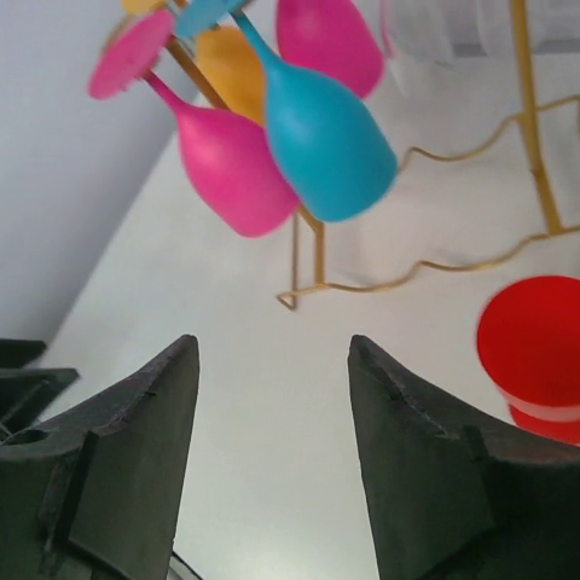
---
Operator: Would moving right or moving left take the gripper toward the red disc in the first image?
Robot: Right.
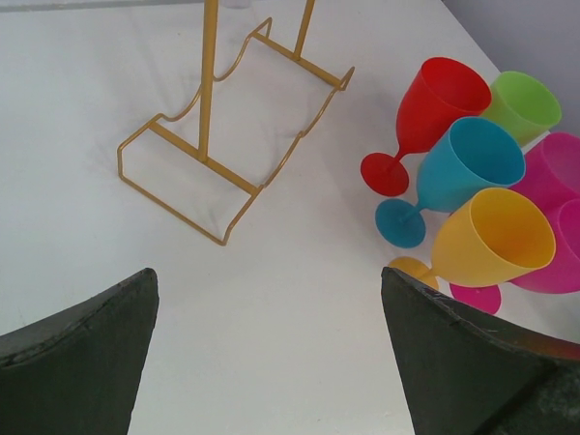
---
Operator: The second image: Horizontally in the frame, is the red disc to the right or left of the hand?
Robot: Right.
